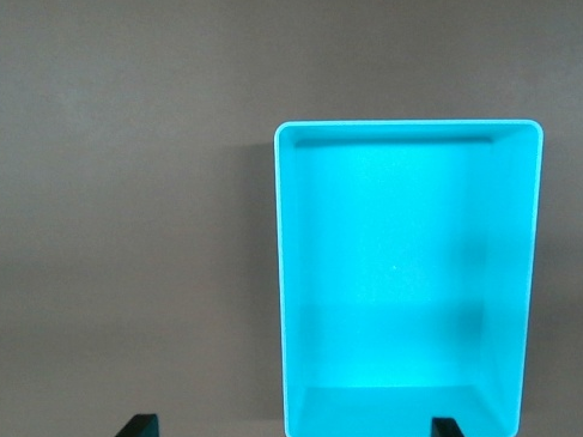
**Question:** Is the gripper's aim off the bin seen at x=405, y=280 by no more than 2 inches?
Options: No | Yes
**Answer:** No

**Question:** Suppose you drive the end effector forward by 8 inches. Would you still come up short of the bin seen at x=405, y=280?
Options: Yes | No
**Answer:** Yes

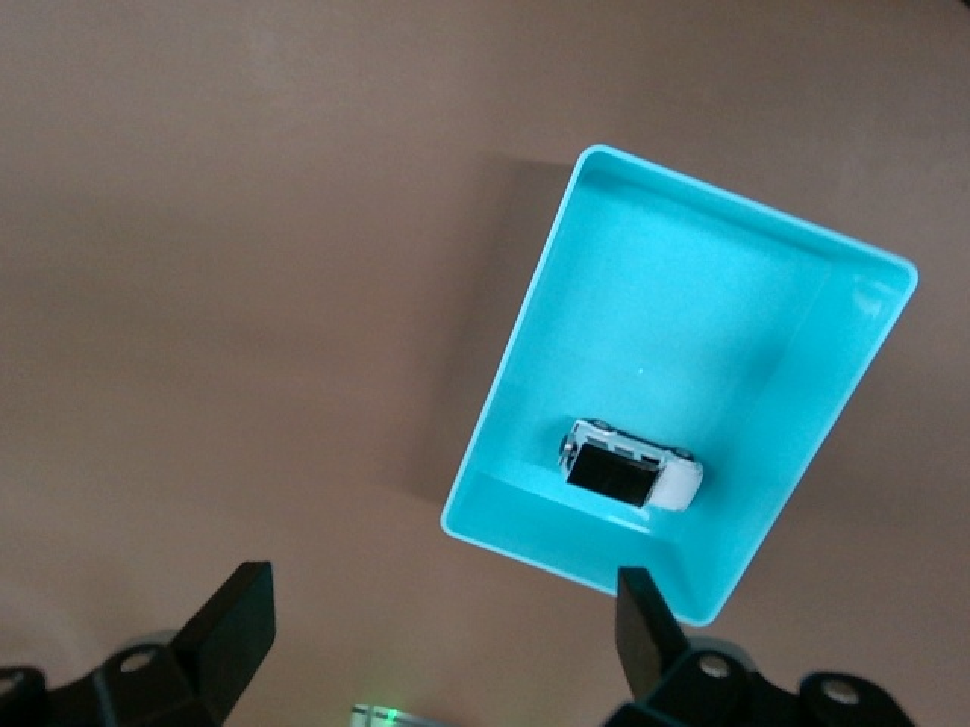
**Question:** Suppose you drive the end effector forward by 6.7 inches. Would you still come up short of the bin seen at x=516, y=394?
Options: Yes | No
**Answer:** Yes

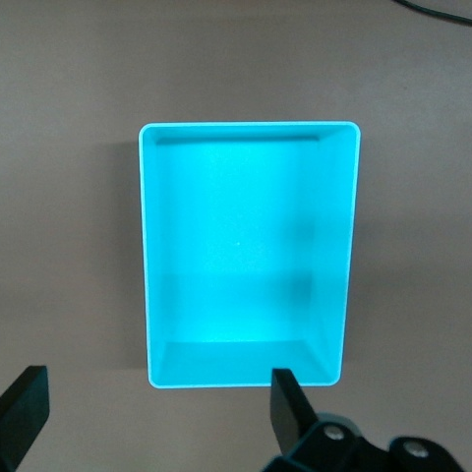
**Question:** Suppose you drive the end effector forward by 9 inches. Would you still come up short of the cyan bin seen at x=248, y=254?
Options: Yes | No
**Answer:** Yes

